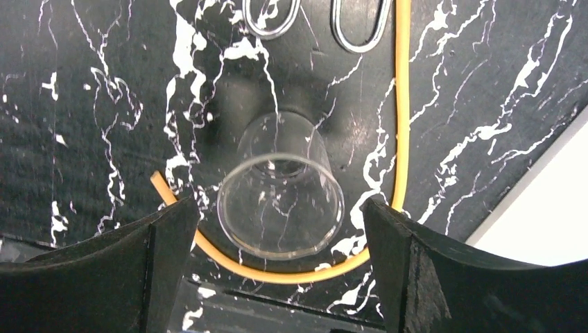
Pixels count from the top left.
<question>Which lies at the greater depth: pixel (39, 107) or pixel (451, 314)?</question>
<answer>pixel (39, 107)</answer>
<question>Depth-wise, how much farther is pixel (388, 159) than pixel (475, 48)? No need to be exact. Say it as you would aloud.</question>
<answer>three centimetres</answer>
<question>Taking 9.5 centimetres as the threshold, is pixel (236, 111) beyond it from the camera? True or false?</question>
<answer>true</answer>
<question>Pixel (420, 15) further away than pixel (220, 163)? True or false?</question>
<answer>false</answer>
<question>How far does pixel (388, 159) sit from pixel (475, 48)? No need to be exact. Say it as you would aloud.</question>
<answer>eight centimetres</answer>
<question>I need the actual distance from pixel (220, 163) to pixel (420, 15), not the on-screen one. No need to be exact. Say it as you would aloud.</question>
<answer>fifteen centimetres</answer>
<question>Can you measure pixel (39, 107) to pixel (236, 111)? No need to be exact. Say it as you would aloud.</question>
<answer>twelve centimetres</answer>
